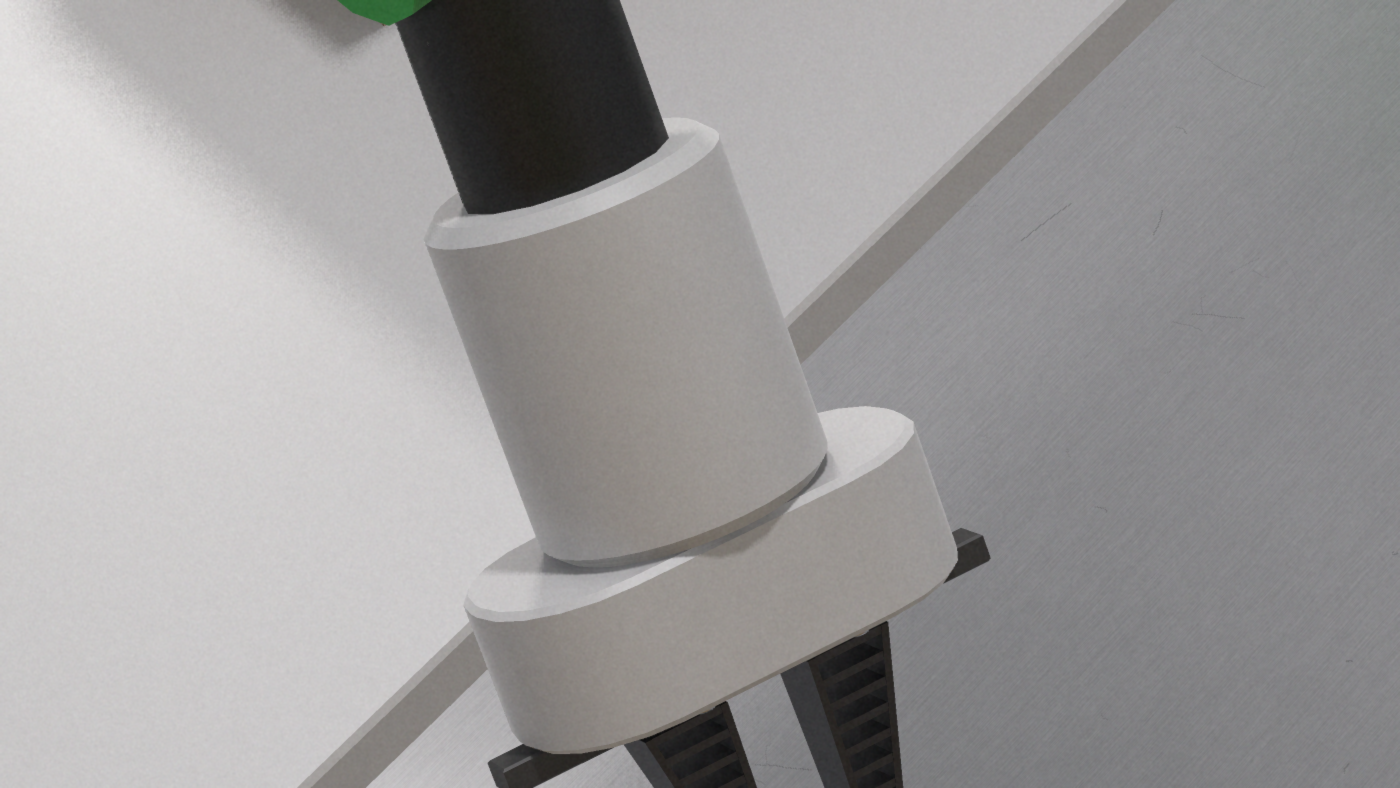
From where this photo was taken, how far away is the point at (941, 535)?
It's 76.4 cm away.

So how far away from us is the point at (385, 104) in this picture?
Approximately 122.7 cm.

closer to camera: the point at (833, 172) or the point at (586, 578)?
The point at (586, 578).

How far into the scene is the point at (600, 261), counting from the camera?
Looks like 71.8 cm.

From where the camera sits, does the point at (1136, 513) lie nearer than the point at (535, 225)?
no

